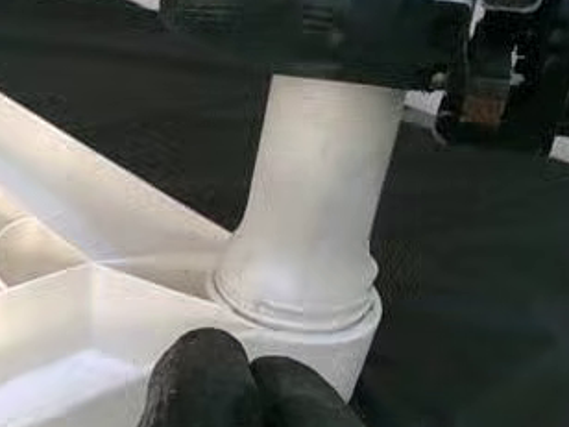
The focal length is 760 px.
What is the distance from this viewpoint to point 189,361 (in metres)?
0.08

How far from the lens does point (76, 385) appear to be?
0.639 ft

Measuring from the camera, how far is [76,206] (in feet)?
0.91

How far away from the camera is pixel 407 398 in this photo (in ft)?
0.83

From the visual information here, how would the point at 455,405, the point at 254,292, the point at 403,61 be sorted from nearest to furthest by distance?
the point at 403,61
the point at 254,292
the point at 455,405

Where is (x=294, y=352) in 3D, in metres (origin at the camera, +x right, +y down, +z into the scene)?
(0.003, 0.037, 0.201)

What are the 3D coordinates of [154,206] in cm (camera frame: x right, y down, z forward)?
(-4.5, -0.2, 25.7)

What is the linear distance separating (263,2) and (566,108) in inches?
2.59

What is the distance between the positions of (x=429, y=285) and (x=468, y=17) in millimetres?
186

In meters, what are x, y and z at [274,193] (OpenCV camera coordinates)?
(-0.003, -0.005, 0.199)

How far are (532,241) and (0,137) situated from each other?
0.857 feet

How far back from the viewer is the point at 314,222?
198mm

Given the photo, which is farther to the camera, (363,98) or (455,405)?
(455,405)

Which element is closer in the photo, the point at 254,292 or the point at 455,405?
the point at 254,292

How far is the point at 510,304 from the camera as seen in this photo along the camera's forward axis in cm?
33.0

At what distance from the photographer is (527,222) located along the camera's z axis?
0.41 metres

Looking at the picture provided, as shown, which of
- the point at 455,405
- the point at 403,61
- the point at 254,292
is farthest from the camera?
the point at 455,405

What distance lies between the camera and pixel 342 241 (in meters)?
0.20

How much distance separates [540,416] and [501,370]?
0.03 metres

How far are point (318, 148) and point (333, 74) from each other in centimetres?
2.4

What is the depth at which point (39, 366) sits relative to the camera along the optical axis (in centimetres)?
19.4

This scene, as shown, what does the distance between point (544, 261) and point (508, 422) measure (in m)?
0.12
